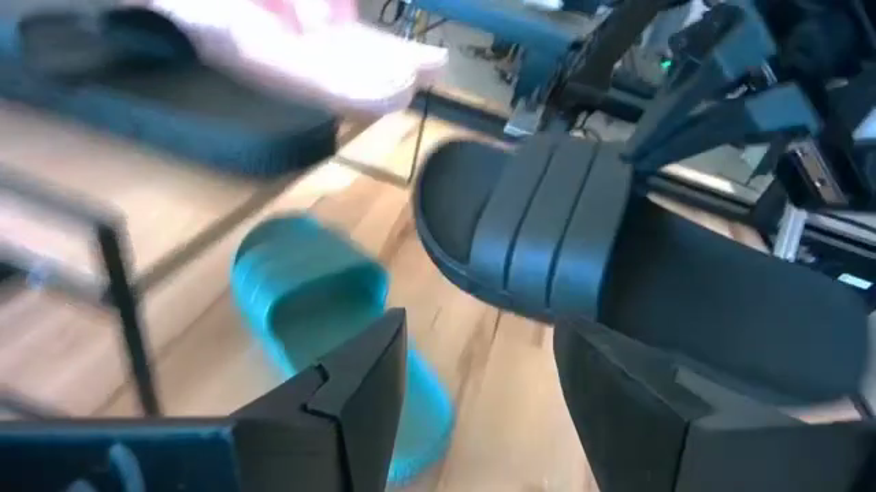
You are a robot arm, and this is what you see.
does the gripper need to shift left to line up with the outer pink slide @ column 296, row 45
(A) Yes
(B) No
(A)

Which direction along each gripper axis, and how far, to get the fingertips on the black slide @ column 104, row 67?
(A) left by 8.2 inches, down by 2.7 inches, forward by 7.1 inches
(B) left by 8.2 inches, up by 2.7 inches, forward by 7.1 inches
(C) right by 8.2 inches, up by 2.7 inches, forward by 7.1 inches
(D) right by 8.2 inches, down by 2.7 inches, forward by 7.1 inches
(B)

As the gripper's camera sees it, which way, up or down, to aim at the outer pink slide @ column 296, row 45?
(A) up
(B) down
(A)

